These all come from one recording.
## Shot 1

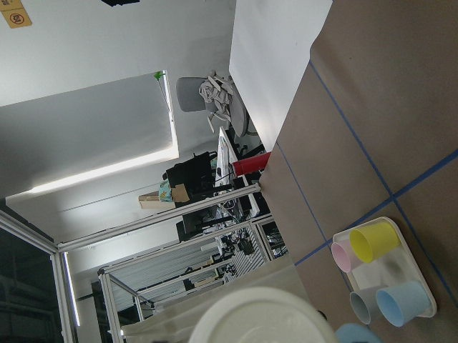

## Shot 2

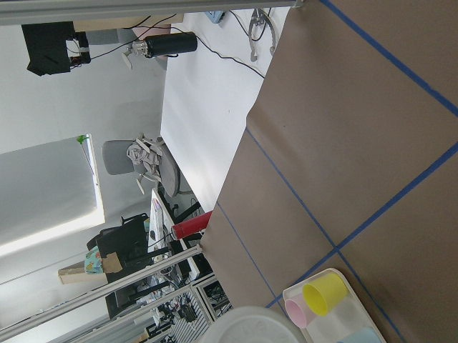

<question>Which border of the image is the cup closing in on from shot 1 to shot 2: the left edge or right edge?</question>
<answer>left edge</answer>
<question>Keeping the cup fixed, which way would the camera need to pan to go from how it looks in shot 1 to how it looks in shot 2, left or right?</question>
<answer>right</answer>
